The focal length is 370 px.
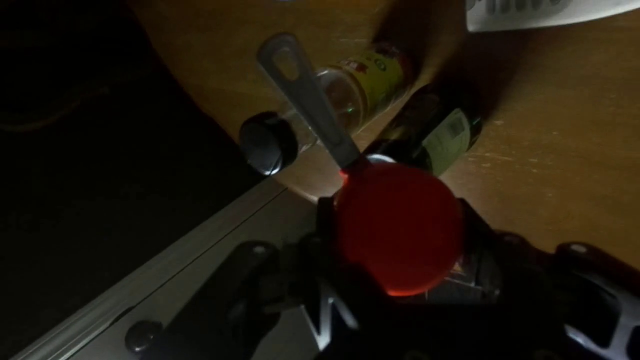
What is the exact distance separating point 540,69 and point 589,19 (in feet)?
0.167

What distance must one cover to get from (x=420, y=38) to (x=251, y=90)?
0.259 m

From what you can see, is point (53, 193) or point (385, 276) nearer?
point (385, 276)

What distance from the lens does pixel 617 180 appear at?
0.319 m

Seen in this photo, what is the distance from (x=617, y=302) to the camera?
0.326ft

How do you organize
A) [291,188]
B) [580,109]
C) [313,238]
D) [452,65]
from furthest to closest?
[291,188]
[452,65]
[580,109]
[313,238]

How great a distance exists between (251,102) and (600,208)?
1.426 ft

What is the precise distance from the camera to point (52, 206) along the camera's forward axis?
0.776m

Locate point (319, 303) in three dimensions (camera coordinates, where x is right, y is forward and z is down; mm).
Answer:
(-1, 108, 36)

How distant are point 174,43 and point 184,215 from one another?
517mm

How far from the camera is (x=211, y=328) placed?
0.276ft

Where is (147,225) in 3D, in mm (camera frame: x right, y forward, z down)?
(-430, 900, 108)

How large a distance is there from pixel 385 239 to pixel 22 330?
87.2 centimetres

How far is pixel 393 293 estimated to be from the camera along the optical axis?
0.476 feet

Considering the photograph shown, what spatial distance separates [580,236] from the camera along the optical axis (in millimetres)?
360

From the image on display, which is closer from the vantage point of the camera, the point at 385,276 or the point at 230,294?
the point at 230,294

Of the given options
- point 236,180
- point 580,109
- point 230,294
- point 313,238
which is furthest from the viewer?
point 236,180

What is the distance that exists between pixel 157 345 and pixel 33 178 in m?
0.885

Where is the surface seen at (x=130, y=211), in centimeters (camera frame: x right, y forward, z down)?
(-45.9, 87.7, 7.2)

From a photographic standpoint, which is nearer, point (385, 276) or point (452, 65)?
point (385, 276)

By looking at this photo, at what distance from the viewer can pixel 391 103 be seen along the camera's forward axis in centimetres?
34.6

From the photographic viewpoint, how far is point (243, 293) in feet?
0.316

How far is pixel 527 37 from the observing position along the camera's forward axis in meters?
0.308
